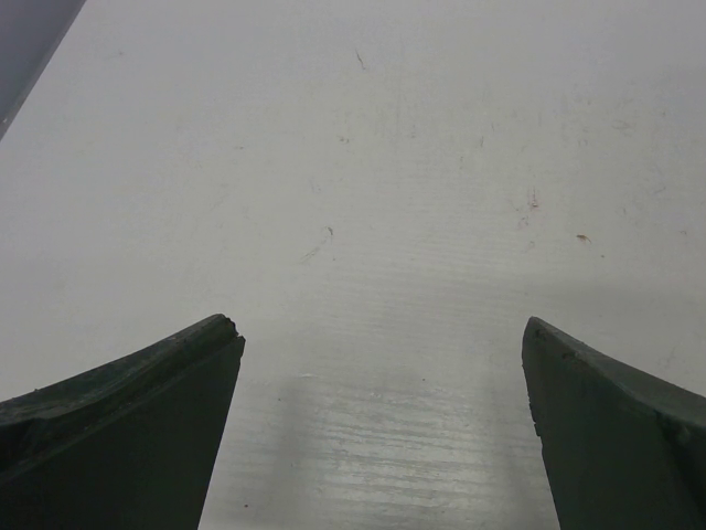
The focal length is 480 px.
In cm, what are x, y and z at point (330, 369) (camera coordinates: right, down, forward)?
(-0.9, 4.3, 19.7)

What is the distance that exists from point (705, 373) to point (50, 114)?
359mm

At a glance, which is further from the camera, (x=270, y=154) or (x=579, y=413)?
(x=270, y=154)

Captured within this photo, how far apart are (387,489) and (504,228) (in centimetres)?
12.3

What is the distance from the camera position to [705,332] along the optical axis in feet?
0.595

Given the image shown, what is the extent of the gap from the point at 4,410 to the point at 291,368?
0.126 m

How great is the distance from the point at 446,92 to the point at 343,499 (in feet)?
0.687

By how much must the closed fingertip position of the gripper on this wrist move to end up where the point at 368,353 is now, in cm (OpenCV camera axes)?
(0.0, 1.8, 4.8)

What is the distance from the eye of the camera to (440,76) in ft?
0.881

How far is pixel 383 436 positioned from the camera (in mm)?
181

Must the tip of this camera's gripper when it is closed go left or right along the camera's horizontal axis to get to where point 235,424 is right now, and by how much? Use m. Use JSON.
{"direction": "left", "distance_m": 0.053}

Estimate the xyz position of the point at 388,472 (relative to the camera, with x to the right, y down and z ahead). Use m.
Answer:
(0.013, 0.077, 0.175)

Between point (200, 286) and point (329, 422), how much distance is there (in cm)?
8.7

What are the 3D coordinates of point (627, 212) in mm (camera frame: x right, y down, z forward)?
(128, -24, 212)

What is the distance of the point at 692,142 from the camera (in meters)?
0.226

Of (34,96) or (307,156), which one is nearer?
(307,156)

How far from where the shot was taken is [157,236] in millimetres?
239

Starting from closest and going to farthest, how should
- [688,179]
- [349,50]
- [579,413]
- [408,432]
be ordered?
[579,413] → [408,432] → [688,179] → [349,50]

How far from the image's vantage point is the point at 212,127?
270 mm

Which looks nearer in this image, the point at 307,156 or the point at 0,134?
the point at 307,156

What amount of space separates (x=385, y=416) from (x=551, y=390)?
80 millimetres

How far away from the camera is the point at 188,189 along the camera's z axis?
0.251 m

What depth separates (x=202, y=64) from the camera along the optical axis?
297 mm

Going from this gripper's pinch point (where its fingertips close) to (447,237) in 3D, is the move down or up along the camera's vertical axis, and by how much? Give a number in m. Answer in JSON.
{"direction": "up", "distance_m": 0.031}

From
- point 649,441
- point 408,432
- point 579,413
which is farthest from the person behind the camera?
point 408,432

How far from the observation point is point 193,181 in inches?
9.96

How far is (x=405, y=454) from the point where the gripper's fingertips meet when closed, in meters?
0.060
